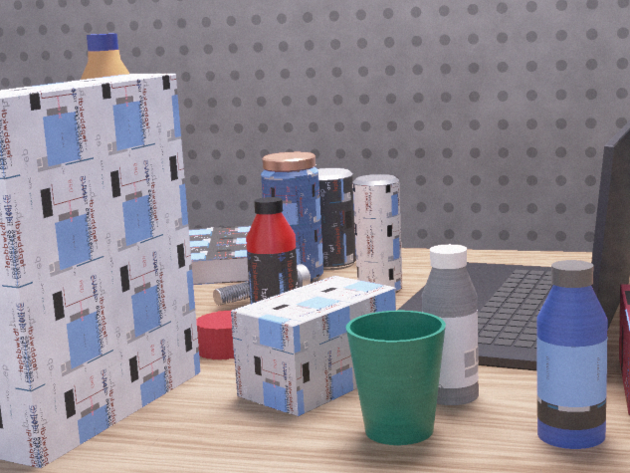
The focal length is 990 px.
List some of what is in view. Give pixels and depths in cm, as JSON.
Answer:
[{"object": "box", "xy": [302, 343], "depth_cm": 80.4}, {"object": "bottle", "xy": [571, 359], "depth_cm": 71.0}]

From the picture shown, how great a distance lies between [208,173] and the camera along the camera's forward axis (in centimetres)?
177.2

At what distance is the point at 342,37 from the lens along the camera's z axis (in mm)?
1642

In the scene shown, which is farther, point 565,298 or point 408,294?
point 408,294

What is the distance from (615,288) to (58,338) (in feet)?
1.80

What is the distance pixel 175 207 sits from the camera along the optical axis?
2.861 ft

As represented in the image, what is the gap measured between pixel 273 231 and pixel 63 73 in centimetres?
92.8

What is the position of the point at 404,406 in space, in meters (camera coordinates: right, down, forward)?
(0.067, 0.127, 0.736)

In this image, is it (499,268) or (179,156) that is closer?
(179,156)

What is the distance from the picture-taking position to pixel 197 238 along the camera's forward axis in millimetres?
1338

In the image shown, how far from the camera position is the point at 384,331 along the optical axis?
2.589 ft

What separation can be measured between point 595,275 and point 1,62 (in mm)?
1348

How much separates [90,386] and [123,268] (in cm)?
9.9

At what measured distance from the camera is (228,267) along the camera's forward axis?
122.4 cm

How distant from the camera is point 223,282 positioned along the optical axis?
48.29 inches

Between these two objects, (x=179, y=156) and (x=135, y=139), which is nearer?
(x=135, y=139)

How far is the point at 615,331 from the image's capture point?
97.4 centimetres

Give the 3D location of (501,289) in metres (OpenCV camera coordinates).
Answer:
(0.206, 0.058, 1.091)
